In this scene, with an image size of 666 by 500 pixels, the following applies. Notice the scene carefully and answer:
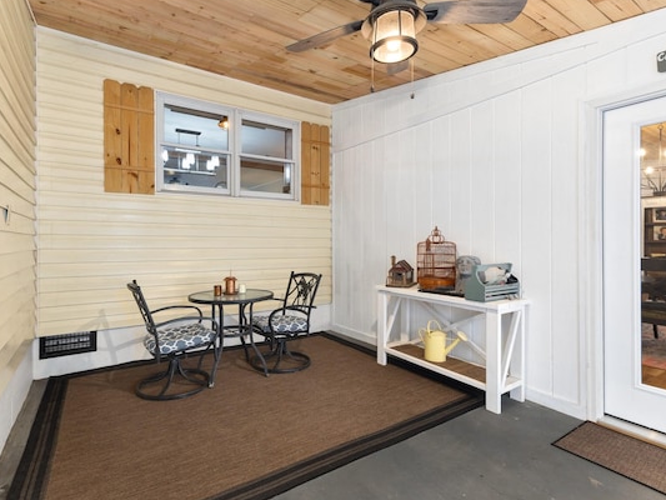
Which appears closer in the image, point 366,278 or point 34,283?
point 34,283

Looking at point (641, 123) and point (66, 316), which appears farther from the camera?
point (66, 316)

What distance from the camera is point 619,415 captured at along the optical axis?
271 centimetres

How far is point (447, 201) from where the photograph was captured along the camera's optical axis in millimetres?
3671

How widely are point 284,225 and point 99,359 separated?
2.44 m

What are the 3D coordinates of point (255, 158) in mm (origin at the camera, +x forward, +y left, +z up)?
(4434, 945, 1108)

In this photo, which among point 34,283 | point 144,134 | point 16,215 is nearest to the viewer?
point 16,215

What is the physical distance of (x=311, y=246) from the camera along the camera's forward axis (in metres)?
4.91

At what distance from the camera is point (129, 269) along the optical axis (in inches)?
140

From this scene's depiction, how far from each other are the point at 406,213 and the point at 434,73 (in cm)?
139

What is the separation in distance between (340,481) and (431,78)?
3.55 meters

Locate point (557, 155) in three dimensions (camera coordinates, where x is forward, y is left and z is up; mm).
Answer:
(2896, -1662, 702)

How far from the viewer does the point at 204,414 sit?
8.68 feet

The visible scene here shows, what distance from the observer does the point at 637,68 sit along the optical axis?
2543mm

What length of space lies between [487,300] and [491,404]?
77 centimetres

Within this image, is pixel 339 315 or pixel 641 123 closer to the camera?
pixel 641 123

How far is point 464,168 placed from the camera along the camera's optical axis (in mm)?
3516

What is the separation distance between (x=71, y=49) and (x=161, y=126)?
0.96 meters

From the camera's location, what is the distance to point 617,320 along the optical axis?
272 cm

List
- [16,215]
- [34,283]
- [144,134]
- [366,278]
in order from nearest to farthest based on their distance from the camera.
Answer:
[16,215]
[34,283]
[144,134]
[366,278]

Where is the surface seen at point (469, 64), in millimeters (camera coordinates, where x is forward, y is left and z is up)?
(3463, -1221, 1681)

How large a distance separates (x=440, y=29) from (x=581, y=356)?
8.57ft

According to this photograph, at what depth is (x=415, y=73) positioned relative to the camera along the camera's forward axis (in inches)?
146
